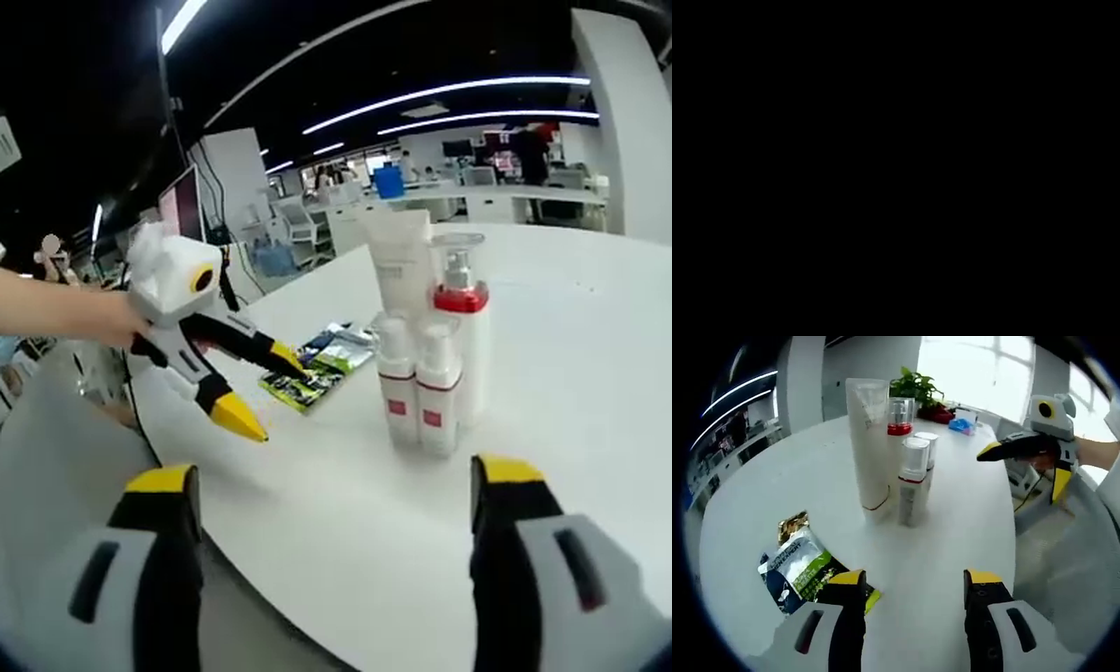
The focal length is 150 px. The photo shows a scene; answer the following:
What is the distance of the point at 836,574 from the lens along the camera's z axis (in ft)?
0.491

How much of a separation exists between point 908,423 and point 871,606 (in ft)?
0.733

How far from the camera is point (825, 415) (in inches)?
91.75

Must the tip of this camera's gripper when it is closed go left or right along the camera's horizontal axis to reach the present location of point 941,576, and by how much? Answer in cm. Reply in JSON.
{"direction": "right", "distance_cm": 4.1}

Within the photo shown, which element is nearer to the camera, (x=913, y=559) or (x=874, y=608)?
(x=874, y=608)

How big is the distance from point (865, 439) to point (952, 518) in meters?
0.177

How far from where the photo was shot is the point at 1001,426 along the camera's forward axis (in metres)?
1.093

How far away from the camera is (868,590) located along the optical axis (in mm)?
143

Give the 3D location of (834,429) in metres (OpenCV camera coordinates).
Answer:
(-0.400, -0.421, 0.627)

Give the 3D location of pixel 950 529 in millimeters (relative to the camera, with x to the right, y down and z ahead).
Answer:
(61, 31, 220)

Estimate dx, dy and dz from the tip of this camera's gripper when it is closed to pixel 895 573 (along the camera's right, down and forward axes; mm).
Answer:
(-15, 27, 40)

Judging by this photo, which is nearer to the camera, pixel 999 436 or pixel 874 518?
pixel 874 518

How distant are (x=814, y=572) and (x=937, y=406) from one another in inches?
41.80

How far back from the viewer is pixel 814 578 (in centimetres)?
13.8

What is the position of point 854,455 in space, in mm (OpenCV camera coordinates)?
(-56, -53, 136)

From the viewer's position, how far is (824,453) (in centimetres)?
39.1

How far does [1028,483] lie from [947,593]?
4.741ft

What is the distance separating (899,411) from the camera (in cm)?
15.1

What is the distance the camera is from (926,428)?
2.234 ft

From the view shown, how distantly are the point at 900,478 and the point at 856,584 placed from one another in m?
0.114

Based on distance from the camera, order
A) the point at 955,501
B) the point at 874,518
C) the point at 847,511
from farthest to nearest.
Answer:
the point at 955,501
the point at 847,511
the point at 874,518

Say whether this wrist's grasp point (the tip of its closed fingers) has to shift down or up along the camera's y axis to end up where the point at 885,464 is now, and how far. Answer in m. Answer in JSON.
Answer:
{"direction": "up", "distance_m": 0.103}

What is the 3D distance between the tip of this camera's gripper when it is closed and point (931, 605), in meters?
0.064

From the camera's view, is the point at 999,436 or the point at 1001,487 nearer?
the point at 1001,487

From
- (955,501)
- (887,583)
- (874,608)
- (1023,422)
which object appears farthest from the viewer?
(1023,422)

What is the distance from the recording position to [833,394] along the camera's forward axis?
201.0 centimetres

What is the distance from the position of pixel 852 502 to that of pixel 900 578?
153 millimetres
